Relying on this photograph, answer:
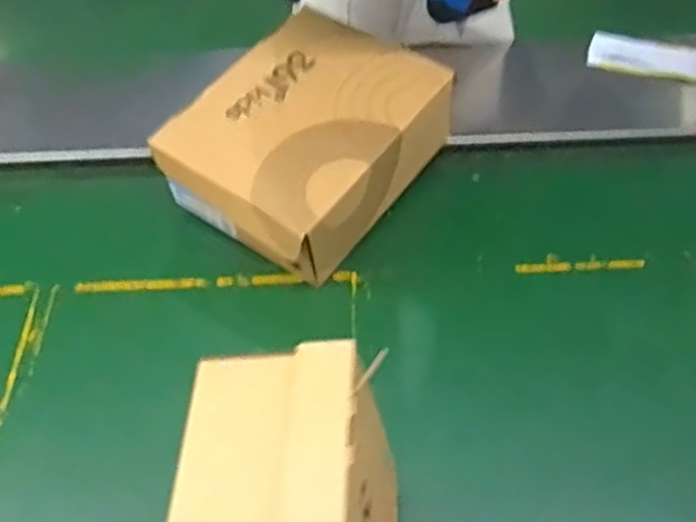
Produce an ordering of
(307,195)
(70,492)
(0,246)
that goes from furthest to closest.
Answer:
(0,246), (307,195), (70,492)

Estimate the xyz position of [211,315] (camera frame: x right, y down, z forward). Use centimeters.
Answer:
(-15.7, 6.3, 85.7)

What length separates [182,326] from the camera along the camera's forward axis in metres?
0.85

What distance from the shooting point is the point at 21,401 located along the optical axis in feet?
2.65

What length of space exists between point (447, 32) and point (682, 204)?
43.6 cm

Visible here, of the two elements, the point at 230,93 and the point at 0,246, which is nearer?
the point at 230,93

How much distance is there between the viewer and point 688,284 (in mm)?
869

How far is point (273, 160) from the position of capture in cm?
83.0

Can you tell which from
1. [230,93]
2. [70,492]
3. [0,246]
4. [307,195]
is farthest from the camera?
[0,246]

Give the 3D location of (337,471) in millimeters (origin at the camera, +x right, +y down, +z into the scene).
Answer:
(-6, 133, 464)

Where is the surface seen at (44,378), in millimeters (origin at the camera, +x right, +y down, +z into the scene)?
(-331, 128, 825)

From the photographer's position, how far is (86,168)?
1011 mm

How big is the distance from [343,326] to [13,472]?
14.38 inches

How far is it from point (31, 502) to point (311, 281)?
1.197 feet

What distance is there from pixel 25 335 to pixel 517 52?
79.6 cm

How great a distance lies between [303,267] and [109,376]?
241 mm

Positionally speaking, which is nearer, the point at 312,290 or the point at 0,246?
the point at 312,290

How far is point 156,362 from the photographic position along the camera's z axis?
820 mm

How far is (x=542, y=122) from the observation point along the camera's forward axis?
1017 millimetres

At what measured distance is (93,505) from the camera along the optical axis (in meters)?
0.73

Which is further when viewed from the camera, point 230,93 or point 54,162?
point 54,162

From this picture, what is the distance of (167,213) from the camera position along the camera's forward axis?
98.2 cm

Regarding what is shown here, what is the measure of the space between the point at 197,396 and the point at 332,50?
1.837ft
